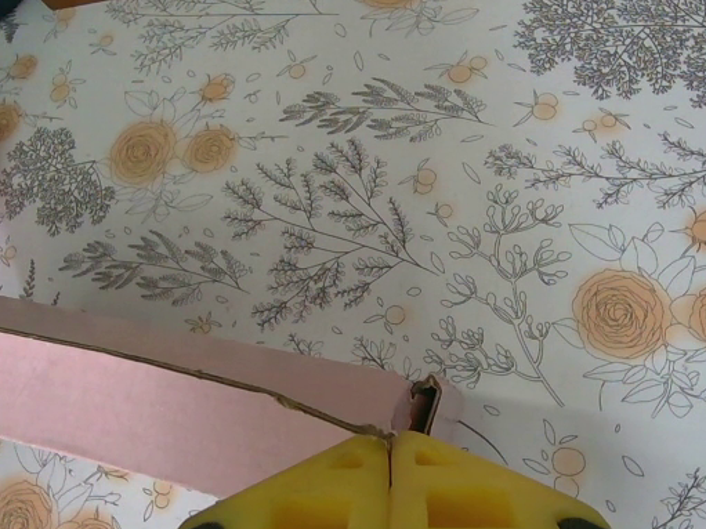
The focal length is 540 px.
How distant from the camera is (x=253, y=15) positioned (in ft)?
1.043

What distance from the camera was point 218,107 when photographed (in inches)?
11.98

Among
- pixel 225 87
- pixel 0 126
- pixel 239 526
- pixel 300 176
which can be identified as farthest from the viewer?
pixel 0 126

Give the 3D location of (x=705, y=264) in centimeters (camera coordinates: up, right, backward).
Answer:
(0.0, 15.1, -22.1)

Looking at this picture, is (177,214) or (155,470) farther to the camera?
(177,214)

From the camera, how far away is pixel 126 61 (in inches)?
13.01

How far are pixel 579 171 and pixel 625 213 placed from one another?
0.092 feet

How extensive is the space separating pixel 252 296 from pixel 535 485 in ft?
0.686

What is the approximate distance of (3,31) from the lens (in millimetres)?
363

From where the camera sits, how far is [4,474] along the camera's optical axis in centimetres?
27.0

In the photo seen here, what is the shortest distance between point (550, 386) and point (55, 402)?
18.1cm

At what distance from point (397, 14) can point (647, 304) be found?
19.9cm

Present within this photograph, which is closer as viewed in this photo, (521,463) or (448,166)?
(521,463)

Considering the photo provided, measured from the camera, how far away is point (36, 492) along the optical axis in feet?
0.864

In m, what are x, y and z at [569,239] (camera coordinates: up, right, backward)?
(0.011, 0.098, -0.238)

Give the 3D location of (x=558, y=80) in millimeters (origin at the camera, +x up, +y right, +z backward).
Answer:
(91, 103, -261)

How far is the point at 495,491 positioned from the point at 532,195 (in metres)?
0.199

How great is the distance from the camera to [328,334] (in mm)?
252

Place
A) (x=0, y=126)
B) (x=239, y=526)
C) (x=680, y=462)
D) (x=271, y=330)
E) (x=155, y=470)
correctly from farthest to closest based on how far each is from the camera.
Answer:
(x=0, y=126) > (x=271, y=330) > (x=680, y=462) > (x=155, y=470) > (x=239, y=526)

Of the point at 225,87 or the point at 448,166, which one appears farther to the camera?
the point at 225,87

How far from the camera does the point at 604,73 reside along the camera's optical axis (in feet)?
0.841

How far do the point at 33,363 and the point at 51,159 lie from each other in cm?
24.1

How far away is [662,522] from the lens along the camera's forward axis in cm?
19.9
